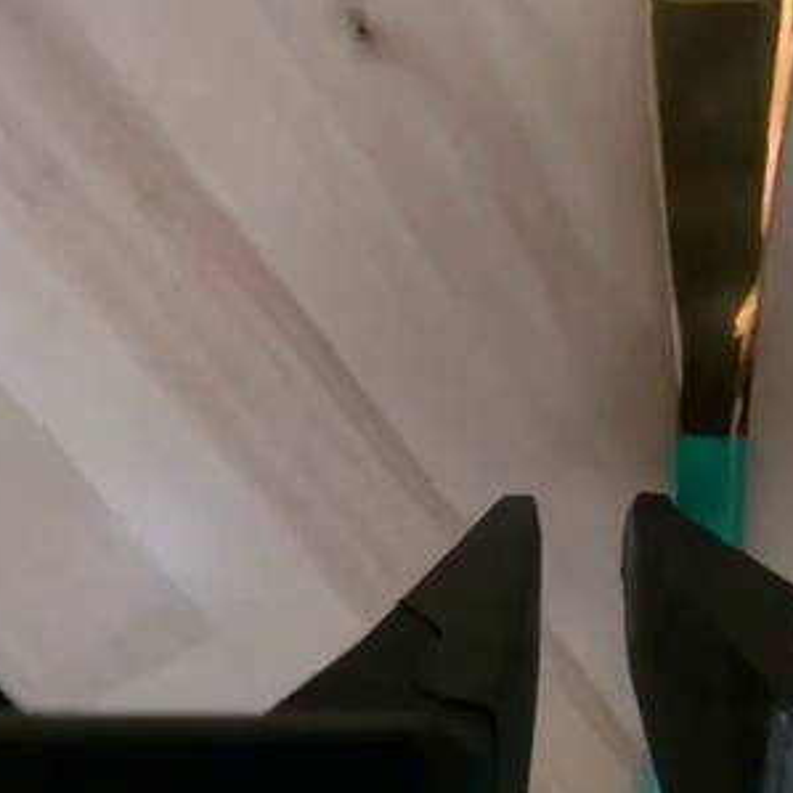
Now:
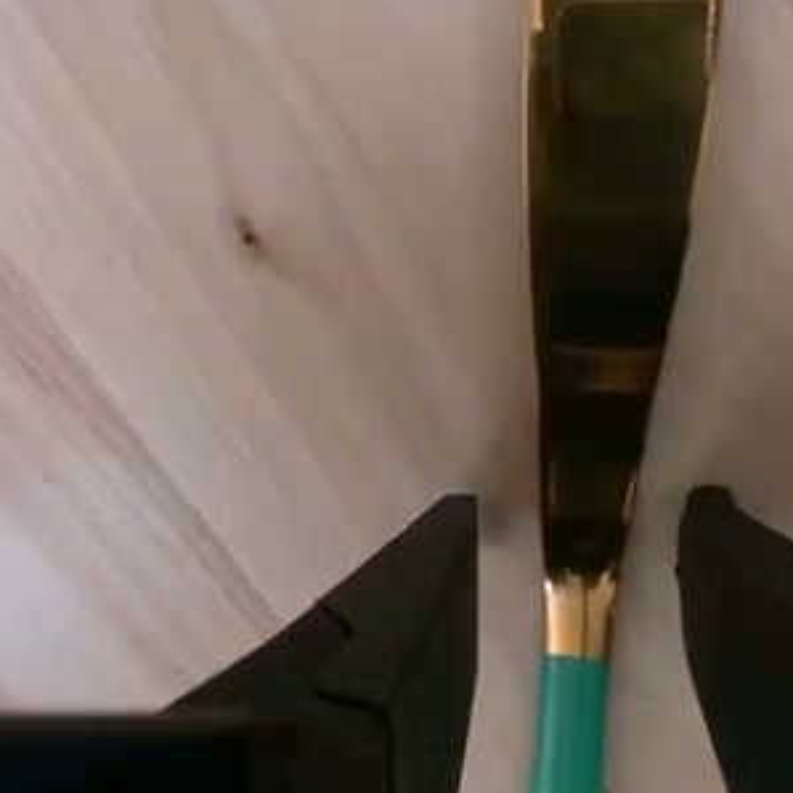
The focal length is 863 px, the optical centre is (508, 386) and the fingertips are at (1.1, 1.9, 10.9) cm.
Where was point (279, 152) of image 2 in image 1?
out of view
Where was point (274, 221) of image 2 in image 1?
[389, 13]
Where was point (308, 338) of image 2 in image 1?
[425, 131]
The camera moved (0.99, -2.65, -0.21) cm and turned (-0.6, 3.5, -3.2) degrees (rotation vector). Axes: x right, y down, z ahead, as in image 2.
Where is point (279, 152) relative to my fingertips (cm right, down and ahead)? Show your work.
Match in image 1: out of view, so can't triangulate
Estimated depth ~ 9.8 cm
Right of the camera = (x - centre x) * depth / focal length = (279 - 508) * 9.8 / 863 = -2.6 cm
Down from the camera = (y - centre y) * depth / focal length = (152 - 386) * 9.8 / 863 = -2.7 cm
From the fingertips = (right, down, depth) - fingertips = (-2.6, -2.7, 9.8) - (1.1, 1.9, 10.9) = (-3.7, -4.6, -1.1) cm
Between the fingers? no
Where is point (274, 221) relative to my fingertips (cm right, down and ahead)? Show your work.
Match in image 1: (389, 13)
Lens distortion: small
With the camera's turn undone = (389, 13) rotated by (0.6, -3.5, 3.2) degrees = (356, -9)
Parallax in y = -9 - 221 = -230 px
Pixels from centre = -9 - 386 = -395 px
Depth = (focal length * move down - pixels from centre * move ahead) / parallax = (863 * (-2.65) - (-395) * (-0.21)) / (-230) = (-2286.95 - 82.95) / (-230) = -2369.9 / (-230) = 10.3 cm
Right of the camera = (x - centre x) * depth / focal length = (274 - 508) * 10.3 / 863 = -2.8 cm
Down from the camera = (y - centre y) * depth / focal length = (221 - 386) * 10.3 / 863 = -2.0 cm
From the fingertips = (right, down, depth) - fingertips = (-2.8, -2.0, 10.3) - (1.1, 1.9, 10.9) = (-3.9, -3.9, -0.6) cm
Between the fingers? no
